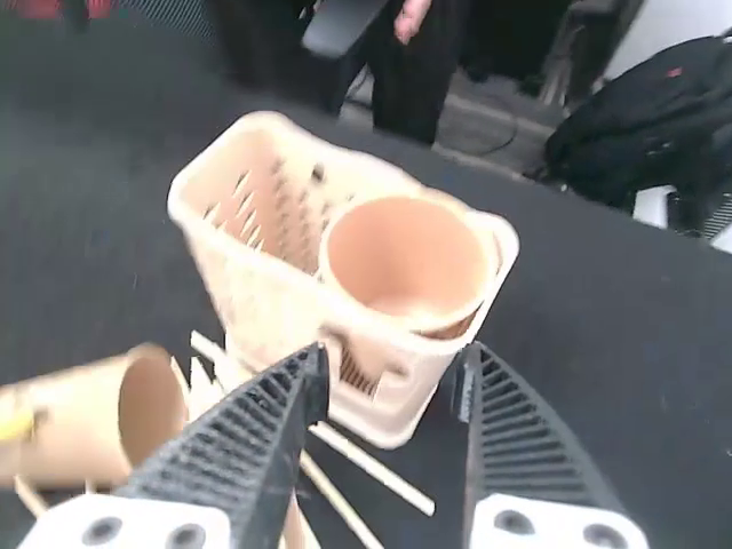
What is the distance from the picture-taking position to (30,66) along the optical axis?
467 mm

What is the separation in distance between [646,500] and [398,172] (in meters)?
0.290

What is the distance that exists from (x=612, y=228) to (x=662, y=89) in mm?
602

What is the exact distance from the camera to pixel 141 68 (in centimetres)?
47.8

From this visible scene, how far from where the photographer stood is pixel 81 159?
41.8cm

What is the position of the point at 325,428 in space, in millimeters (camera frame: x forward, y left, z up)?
(330, 22, -102)

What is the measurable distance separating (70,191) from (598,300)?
40.9 cm

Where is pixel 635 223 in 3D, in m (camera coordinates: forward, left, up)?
(0.427, -0.226, 0.036)

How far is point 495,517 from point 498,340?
0.301 meters

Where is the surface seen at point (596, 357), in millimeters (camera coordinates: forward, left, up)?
(365, -165, -62)

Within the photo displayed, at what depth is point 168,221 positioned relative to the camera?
39.5 cm

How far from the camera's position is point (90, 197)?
0.400 meters

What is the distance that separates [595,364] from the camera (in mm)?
361

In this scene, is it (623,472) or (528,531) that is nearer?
(528,531)

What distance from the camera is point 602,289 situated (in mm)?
392

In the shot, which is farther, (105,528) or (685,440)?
(685,440)

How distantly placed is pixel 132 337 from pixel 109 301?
0.110 ft

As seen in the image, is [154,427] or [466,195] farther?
[466,195]

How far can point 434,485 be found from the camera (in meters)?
0.316

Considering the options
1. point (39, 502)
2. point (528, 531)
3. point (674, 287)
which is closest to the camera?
point (528, 531)

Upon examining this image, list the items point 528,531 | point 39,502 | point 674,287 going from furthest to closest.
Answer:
point 674,287 → point 39,502 → point 528,531

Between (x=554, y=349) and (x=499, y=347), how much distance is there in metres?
0.039

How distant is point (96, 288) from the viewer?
0.362 m
